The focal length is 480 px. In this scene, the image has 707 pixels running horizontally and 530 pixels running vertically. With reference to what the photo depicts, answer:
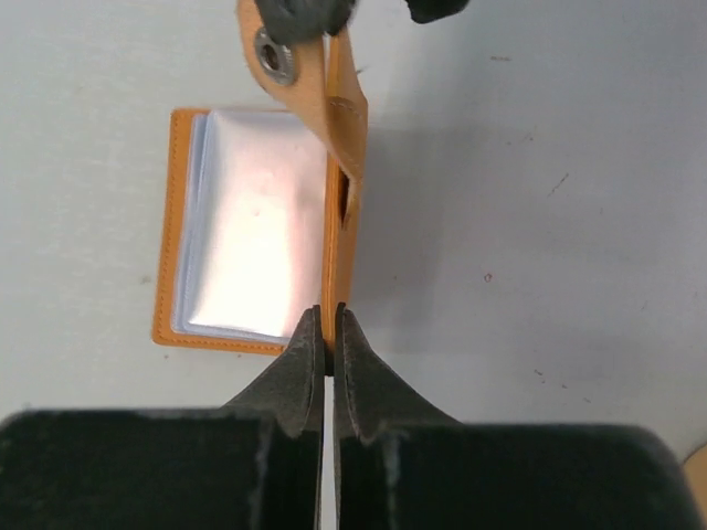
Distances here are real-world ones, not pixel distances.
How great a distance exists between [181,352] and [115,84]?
12.3 centimetres

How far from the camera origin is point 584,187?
24.1cm

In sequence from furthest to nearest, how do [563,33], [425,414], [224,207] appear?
[563,33] > [224,207] > [425,414]

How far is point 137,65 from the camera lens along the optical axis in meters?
0.204

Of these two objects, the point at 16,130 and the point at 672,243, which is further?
the point at 672,243

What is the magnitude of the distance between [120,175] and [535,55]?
202 mm

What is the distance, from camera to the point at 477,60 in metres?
0.227

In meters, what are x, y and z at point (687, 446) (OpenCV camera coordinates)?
(0.180, 0.098, 0.262)

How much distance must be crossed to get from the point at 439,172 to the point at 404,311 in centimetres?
6.8

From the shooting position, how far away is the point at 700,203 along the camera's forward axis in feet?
0.827

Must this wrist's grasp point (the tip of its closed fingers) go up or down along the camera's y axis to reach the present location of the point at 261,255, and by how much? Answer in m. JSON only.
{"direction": "up", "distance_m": 0.020}

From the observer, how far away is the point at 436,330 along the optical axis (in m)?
0.235

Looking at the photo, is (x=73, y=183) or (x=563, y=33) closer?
(x=73, y=183)

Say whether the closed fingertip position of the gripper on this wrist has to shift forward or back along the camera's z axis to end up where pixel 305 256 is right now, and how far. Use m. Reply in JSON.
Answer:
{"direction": "forward", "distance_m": 0.025}

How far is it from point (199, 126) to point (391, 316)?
0.121 m

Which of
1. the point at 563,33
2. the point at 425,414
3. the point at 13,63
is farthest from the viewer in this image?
the point at 563,33

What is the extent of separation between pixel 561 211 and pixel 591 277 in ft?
0.124

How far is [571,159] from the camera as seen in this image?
23.9cm

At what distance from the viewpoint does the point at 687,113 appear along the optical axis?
247 millimetres

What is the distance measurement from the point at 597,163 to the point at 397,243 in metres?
0.109

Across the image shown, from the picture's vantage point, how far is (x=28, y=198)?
0.201 meters

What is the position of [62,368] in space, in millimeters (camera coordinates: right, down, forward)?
(-132, 47, 209)

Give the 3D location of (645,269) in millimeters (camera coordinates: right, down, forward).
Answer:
(150, 3, 250)

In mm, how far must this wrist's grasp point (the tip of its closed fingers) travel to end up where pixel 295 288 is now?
32

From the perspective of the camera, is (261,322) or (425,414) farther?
(261,322)

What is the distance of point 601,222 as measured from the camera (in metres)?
0.244

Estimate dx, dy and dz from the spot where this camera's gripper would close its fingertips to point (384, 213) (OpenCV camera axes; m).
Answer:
(0.022, -0.041, 0.077)
